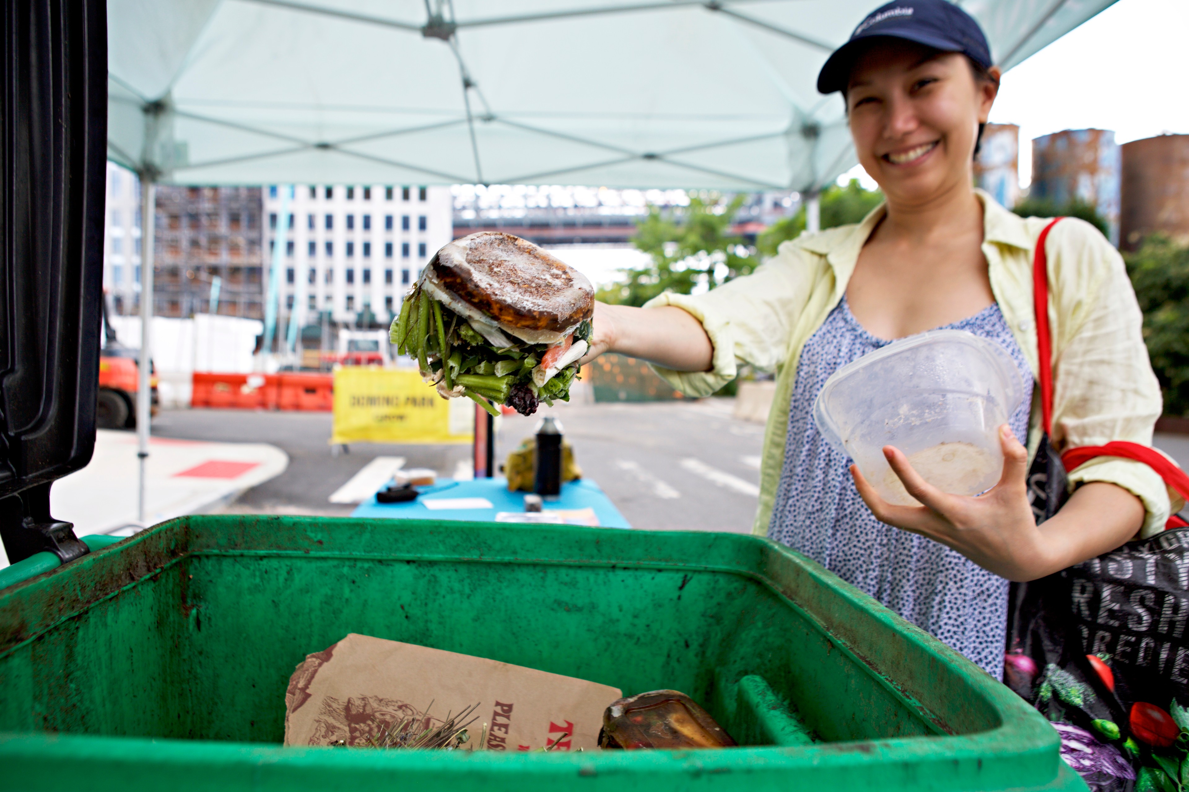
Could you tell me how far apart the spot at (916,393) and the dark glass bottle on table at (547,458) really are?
approximately 148.3 cm
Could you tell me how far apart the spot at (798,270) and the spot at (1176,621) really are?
approximately 70.2 cm
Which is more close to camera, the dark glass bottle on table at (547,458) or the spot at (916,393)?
the spot at (916,393)
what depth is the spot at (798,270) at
approximately 129.9 cm
